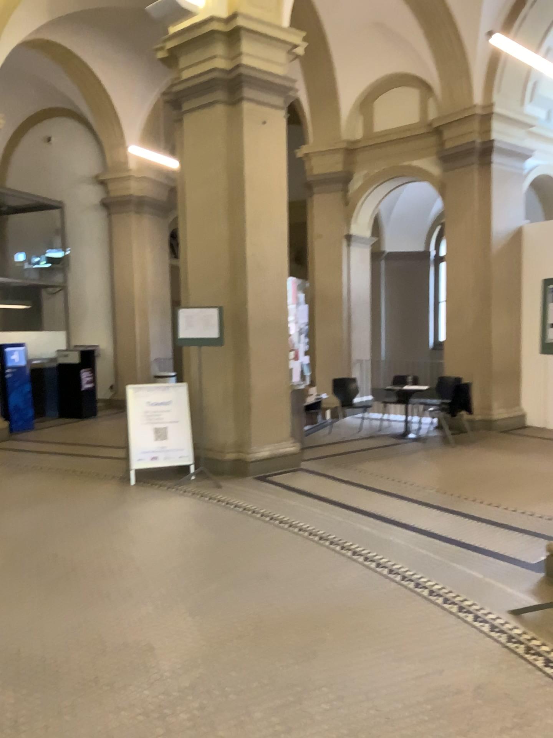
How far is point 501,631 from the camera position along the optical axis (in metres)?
3.14

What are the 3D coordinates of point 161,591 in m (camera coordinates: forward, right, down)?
(3.67, -0.69, 1.33)

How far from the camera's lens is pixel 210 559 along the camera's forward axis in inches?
163

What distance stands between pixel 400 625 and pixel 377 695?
0.62 meters

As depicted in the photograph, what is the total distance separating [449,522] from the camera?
486 centimetres

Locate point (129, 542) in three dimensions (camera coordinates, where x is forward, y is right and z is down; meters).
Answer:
(4.50, -1.08, 1.28)

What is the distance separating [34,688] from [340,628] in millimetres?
1473

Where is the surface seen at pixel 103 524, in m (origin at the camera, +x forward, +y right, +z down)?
(4.88, -1.37, 1.25)

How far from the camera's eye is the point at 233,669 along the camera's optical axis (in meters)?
2.85

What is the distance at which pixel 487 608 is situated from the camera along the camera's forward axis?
3.39m

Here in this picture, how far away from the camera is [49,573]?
13.0ft

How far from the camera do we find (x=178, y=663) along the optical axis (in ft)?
9.51

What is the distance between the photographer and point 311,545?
14.5 ft

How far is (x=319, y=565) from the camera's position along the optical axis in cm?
405
